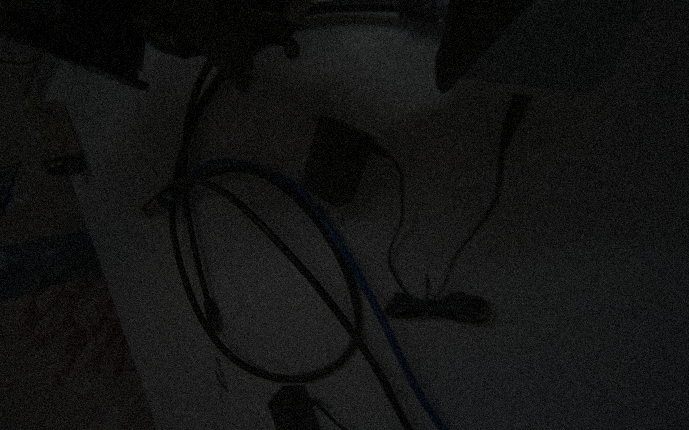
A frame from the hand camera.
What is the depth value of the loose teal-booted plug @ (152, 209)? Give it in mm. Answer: 298 mm
